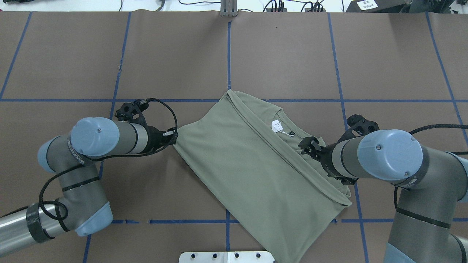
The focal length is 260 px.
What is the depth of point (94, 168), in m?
0.560
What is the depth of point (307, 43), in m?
0.989
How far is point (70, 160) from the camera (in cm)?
52.6
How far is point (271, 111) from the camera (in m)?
0.880
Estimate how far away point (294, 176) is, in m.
0.798
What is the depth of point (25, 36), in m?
0.984
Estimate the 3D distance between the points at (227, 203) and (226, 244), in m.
0.115
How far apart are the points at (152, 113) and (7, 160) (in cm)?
47.3
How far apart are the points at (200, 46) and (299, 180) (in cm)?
61.0
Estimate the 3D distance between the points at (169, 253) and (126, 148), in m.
0.357
